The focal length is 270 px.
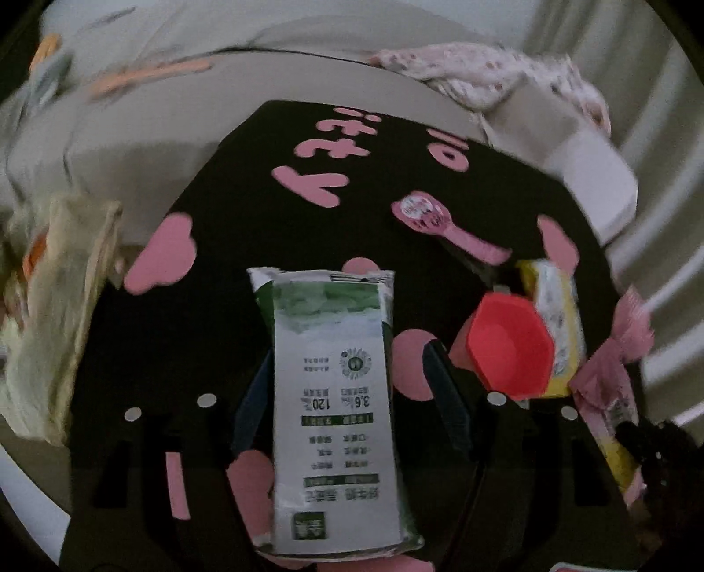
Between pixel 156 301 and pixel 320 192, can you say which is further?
pixel 320 192

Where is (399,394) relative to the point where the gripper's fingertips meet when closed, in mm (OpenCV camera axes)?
(28, 29, 10)

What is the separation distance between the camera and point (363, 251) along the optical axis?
0.628 feet

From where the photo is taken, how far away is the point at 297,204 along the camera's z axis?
0.681 feet

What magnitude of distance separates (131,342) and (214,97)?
487mm

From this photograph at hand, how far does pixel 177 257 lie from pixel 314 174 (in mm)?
139

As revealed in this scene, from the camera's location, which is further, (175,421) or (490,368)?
(490,368)

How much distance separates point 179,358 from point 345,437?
10.7 centimetres

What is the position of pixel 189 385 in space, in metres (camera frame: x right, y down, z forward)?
(-0.089, 0.058, 0.124)

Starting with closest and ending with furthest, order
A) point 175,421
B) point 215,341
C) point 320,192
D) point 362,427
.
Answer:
point 175,421 → point 362,427 → point 215,341 → point 320,192

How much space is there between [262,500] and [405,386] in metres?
0.103

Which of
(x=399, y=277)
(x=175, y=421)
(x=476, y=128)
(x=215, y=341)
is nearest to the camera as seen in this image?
(x=175, y=421)

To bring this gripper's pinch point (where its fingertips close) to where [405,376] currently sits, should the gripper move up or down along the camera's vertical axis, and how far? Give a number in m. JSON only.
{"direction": "down", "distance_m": 0.020}

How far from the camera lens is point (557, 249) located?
0.784 feet

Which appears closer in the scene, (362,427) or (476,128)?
(362,427)

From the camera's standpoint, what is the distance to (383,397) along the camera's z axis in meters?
0.098

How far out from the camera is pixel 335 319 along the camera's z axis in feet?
0.378

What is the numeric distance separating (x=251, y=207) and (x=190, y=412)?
0.169 metres

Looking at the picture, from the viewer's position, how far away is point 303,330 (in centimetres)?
11.1

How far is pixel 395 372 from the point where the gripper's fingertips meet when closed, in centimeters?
3.6

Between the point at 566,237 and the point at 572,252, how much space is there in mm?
25

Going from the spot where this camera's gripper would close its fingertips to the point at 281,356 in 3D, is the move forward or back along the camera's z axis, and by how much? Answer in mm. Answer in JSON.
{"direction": "back", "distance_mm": 26}

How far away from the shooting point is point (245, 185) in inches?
8.35

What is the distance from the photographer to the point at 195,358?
0.434ft

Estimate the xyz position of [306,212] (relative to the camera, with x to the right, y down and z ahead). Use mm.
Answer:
(-33, -53, 204)

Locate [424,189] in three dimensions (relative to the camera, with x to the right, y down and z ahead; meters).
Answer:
(0.073, -0.088, 0.245)

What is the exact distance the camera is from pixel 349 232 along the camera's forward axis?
0.654 ft
